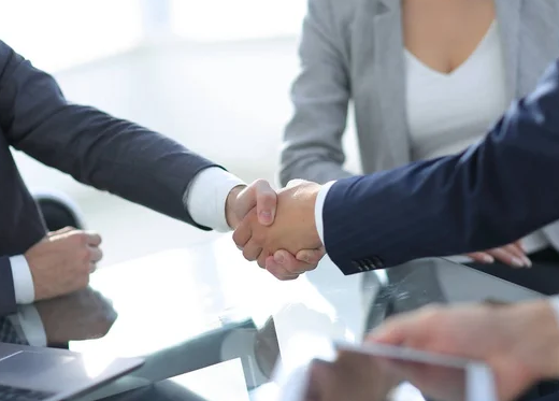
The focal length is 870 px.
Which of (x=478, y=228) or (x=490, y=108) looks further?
(x=490, y=108)

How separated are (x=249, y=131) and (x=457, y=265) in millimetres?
2465

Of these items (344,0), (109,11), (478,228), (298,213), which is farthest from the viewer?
(109,11)

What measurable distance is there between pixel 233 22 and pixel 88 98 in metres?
0.69

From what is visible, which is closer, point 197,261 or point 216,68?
point 197,261

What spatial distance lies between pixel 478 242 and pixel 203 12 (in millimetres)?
2674

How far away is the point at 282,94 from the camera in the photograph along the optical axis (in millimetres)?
3659

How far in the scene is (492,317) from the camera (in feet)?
3.03

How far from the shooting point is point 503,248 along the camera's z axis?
1.58 meters

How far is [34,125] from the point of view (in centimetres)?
170

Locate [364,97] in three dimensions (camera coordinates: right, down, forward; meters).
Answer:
(0.18, -0.22, 1.83)

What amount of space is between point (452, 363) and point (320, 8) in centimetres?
115

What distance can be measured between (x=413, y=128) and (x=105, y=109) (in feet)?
7.26

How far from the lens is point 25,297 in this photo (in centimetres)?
143

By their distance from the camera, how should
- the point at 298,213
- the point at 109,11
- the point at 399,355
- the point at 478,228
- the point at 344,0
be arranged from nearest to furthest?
the point at 399,355 < the point at 478,228 < the point at 298,213 < the point at 344,0 < the point at 109,11

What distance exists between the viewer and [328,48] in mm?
1836

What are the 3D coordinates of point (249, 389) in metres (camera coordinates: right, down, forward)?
(-0.04, 0.23, 1.07)

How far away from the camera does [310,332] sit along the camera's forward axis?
4.03ft

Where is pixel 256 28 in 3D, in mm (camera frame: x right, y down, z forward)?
(-95, -705, 3595)

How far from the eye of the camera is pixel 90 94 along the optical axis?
12.1ft

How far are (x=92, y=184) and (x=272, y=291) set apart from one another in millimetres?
488

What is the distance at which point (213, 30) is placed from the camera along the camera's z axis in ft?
12.1

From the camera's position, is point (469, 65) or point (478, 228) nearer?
point (478, 228)
